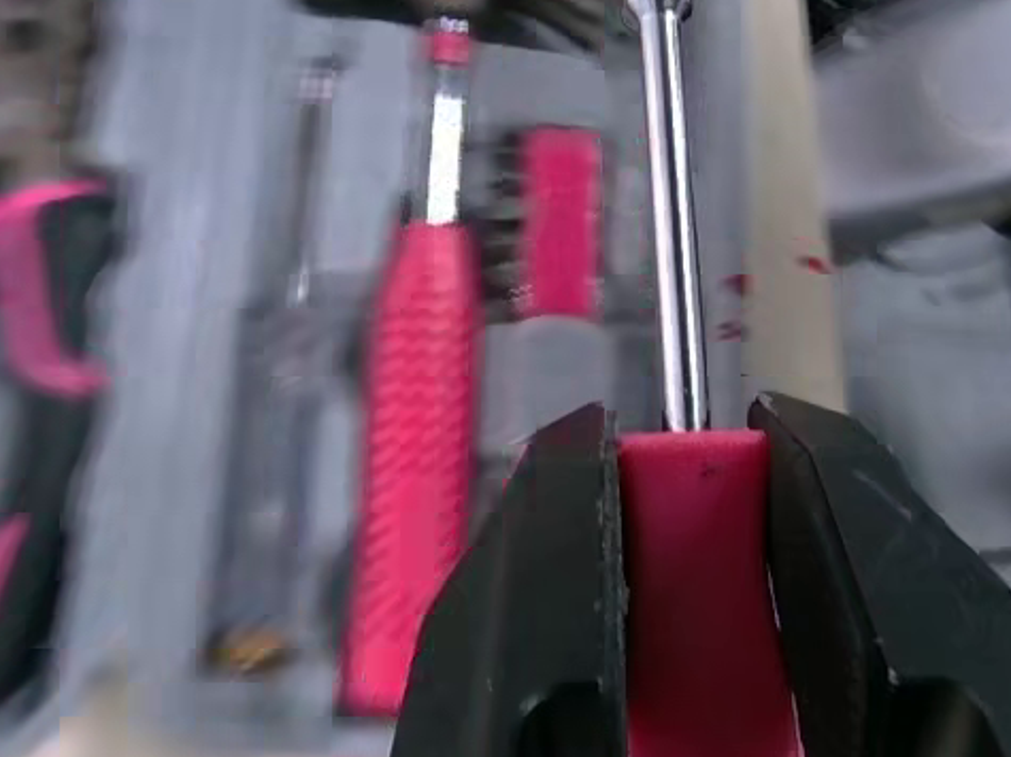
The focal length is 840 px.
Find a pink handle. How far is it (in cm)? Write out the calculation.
Location: (426, 320)
Endpoints: (364, 466), (472, 475)
Span in pixels = √((472 − 364)² + (475 − 466)²) = 108 px
Real span ≈ 2.1 cm
Distance from the camera = focal length × real span / span in pixels = 840 × 2.1 / 108 = 16.3 cm
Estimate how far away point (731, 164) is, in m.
0.198
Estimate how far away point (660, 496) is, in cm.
8.4
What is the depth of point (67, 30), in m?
0.172
